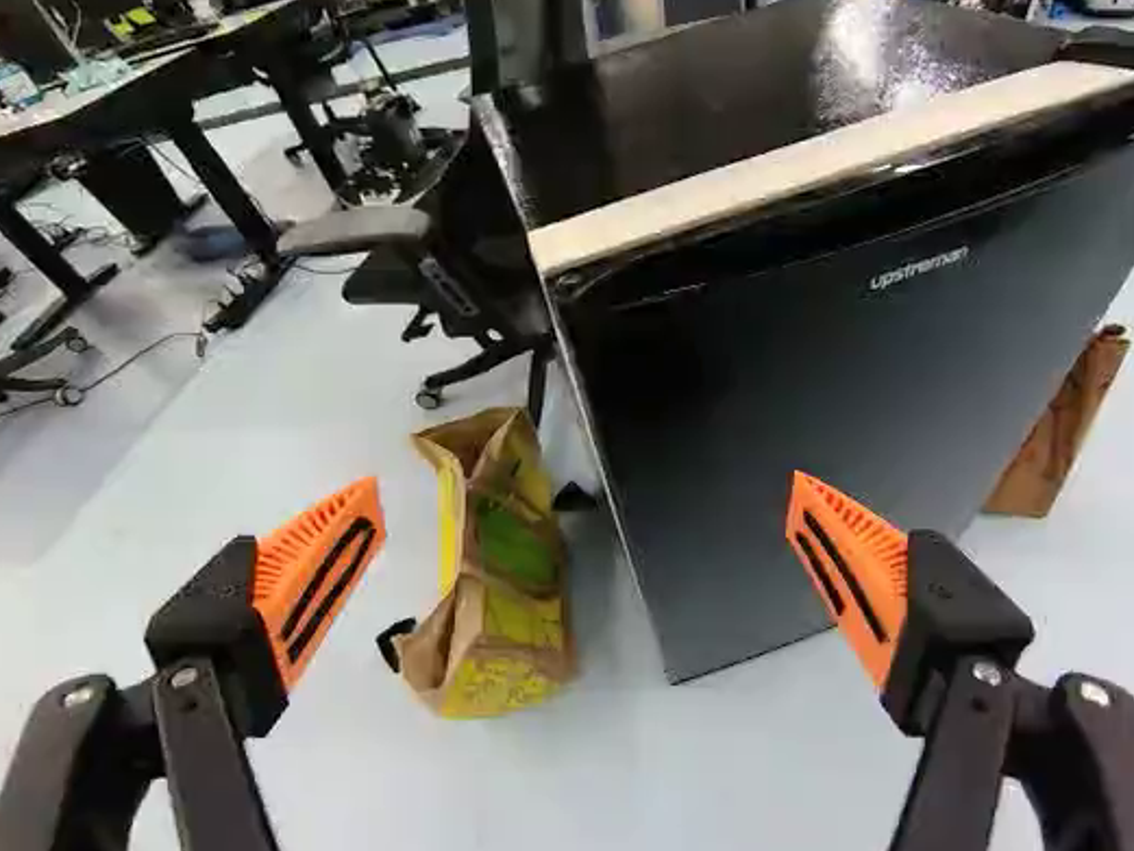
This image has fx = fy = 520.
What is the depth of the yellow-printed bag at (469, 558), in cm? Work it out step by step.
Actual size ~ 45.8 cm
Edge pixels: (459, 421), (482, 714)
Size in the image = sqrt((482 - 459)**2 + (714 - 421)**2) = 294 px
Depth = focal length * actual size / size in the image = 520 * 45.8 / 294 = 81.0 cm
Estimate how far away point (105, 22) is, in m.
1.574
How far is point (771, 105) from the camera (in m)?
0.390
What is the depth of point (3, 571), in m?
1.312
